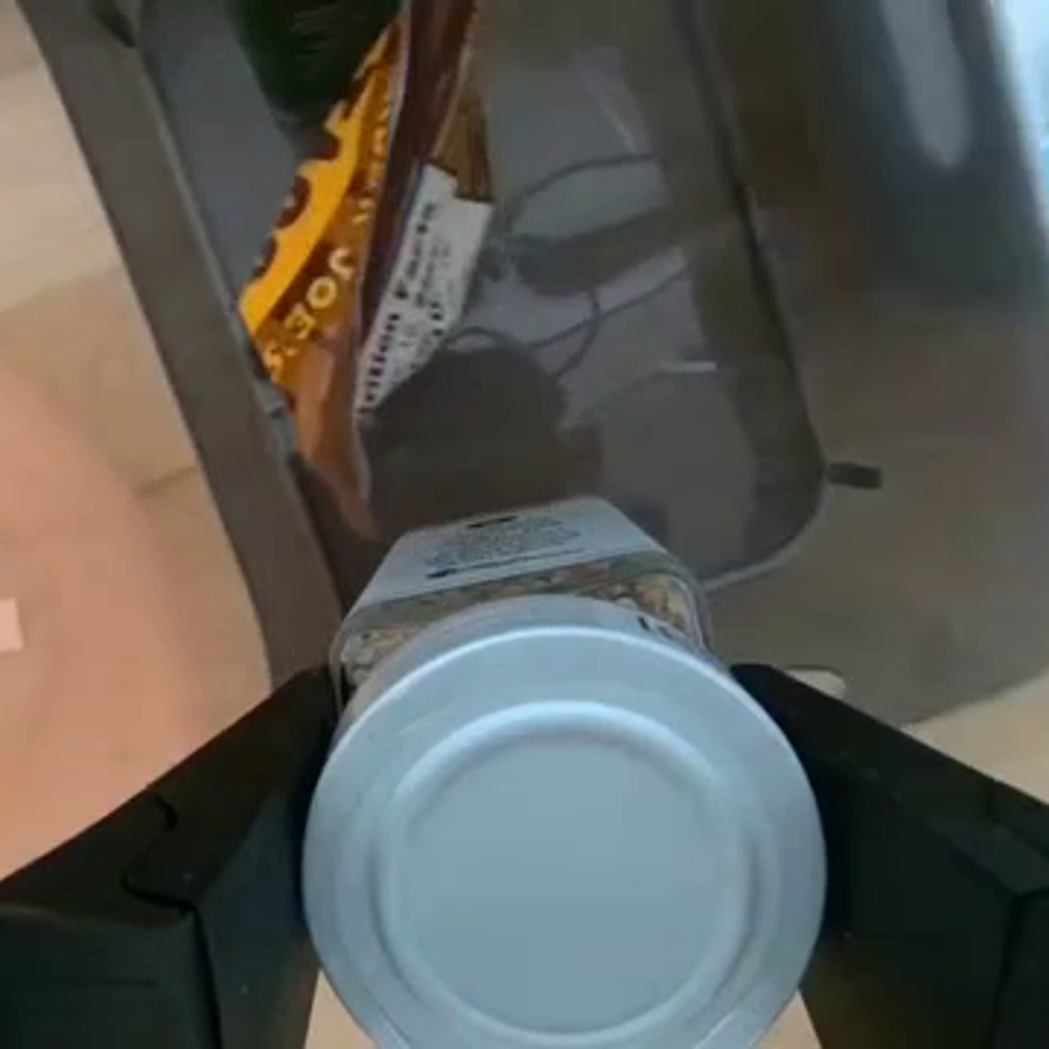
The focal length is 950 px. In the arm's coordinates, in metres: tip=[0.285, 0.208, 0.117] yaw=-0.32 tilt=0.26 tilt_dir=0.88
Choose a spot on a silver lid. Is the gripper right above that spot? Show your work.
Silver lid: at (552, 802)
Spot straight below the gripper: (529, 698)
Gap right in the image ≈ -0.005 m, ignoring height (the point only appears right of the landing spot because of the viewpoint)
Gap up in the image ≈ 0.002 m
Image right, in the arm's axes = (cos(yaw), sin(yaw)) = (cos(-0.32), sin(-0.32)) = (0.949, -0.315)
Image up, in the arm's axes = (-sin(yaw), cos(yaw)) = (0.315, 0.949)
Move = gap right × image right + gap up × image up = -0.005 × (0.949, -0.315) + 0.002 × (0.315, 0.949) = (-0.004, 0.003) m
Goal = tip + move = (0.285, 0.208) + (-0.004, 0.003) = (0.281, 0.211) m
Length of the move = √((-0.004)² + 0.003²) = 0.005 m
Lined up (within 0.02 m)? 0.005 < 0.02, so yes
